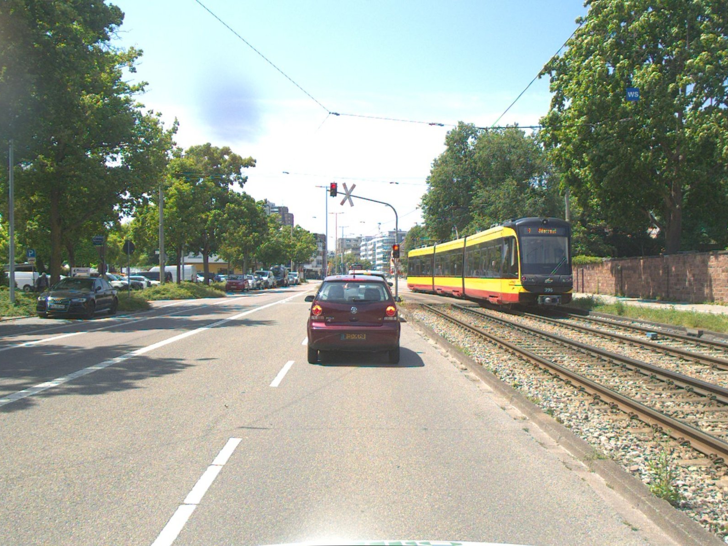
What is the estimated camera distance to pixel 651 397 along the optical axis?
9.55 m

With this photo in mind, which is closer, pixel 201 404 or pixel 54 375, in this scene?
pixel 201 404

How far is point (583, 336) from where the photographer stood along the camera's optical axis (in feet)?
60.7

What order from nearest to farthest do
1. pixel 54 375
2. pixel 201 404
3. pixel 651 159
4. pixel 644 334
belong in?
pixel 201 404 < pixel 54 375 < pixel 644 334 < pixel 651 159

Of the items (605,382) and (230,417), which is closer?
(230,417)

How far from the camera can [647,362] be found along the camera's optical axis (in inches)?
517

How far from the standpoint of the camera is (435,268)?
50.8m

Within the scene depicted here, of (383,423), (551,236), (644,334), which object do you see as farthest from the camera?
(551,236)

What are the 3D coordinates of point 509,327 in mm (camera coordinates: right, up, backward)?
(4298, -1526, -21703)

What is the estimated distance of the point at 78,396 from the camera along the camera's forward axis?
9067 mm

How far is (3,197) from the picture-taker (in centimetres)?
3256

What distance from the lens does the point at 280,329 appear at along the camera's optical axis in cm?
2015

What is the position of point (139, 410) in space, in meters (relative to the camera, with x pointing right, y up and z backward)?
(-2.48, -1.44, -8.14)

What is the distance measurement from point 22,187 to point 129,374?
856 inches

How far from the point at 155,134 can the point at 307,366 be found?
23529 millimetres

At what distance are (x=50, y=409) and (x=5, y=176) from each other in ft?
85.2

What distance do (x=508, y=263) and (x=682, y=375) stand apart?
58.6ft

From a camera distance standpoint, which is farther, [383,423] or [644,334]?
[644,334]

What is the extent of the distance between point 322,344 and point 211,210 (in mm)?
54658

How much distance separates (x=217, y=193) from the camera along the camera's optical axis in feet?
201

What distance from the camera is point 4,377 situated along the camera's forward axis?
10686 mm

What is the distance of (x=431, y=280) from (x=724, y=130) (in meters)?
25.7

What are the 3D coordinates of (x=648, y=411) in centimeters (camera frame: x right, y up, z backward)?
(315, -146, -815)
